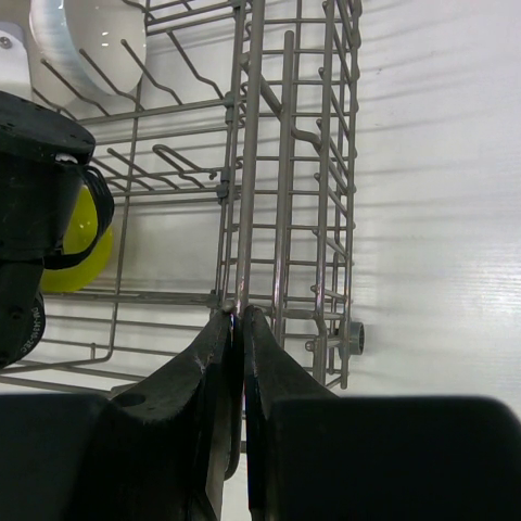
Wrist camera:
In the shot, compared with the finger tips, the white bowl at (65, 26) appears higher.
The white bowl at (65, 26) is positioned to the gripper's left.
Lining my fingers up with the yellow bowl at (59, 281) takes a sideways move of 17.6cm left.
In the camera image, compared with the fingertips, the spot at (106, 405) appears lower.
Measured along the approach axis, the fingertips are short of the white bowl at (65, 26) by 30.2cm.
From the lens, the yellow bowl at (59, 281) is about 39.6cm away.
